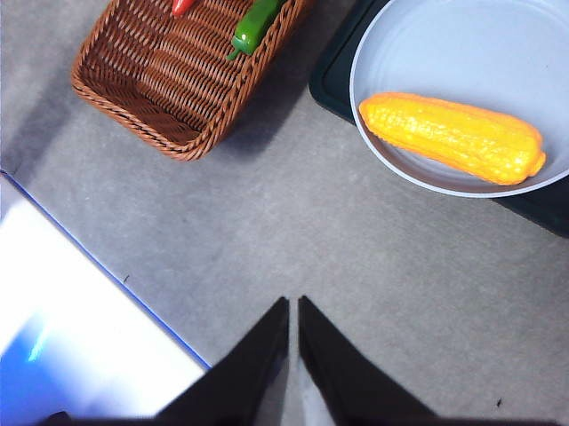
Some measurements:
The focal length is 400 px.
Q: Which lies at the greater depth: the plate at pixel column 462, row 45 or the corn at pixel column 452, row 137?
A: the plate
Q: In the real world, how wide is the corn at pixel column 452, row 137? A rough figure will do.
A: 43 mm
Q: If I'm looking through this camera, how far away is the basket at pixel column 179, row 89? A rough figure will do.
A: 422 mm
